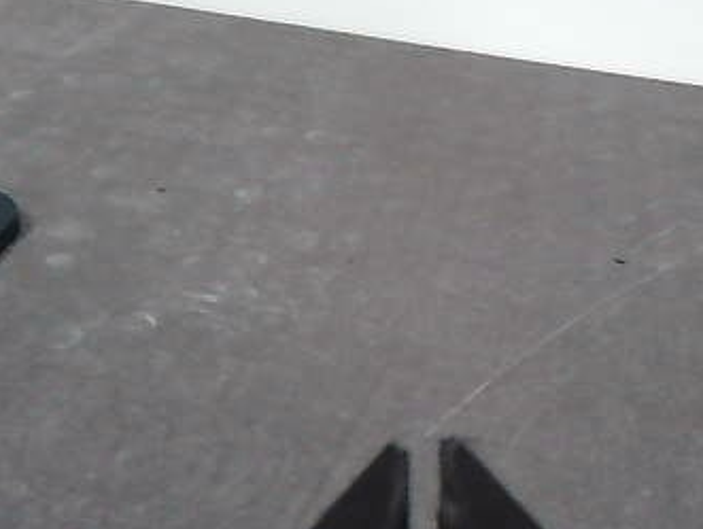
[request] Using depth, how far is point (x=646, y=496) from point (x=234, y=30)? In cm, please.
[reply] 48.6 centimetres
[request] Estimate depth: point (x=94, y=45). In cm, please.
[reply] 64.2 centimetres
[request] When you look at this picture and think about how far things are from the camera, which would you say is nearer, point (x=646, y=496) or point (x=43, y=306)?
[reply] Point (x=646, y=496)
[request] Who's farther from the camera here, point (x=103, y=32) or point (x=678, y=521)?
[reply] Point (x=103, y=32)
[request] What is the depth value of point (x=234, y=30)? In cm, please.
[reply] 69.7 centimetres
